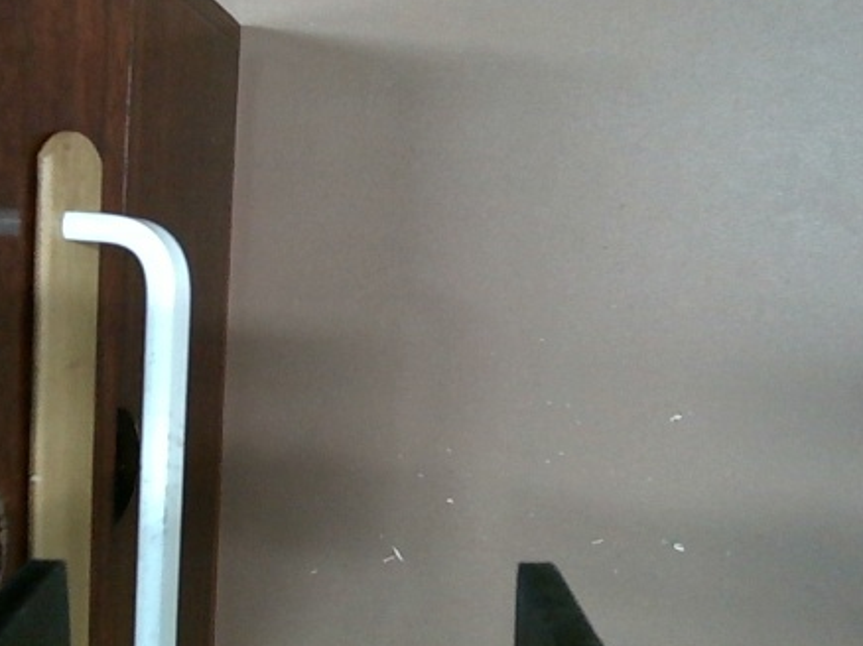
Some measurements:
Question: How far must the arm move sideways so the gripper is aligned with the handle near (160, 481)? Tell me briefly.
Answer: Close to 3.5 centimetres left.

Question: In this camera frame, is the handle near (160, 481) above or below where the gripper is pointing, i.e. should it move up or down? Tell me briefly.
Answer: Up, in the camera frame.

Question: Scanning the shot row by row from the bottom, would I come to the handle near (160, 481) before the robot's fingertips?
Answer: No.

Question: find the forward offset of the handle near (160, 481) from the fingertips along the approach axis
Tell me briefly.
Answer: The handle near (160, 481): 3.2 centimetres.

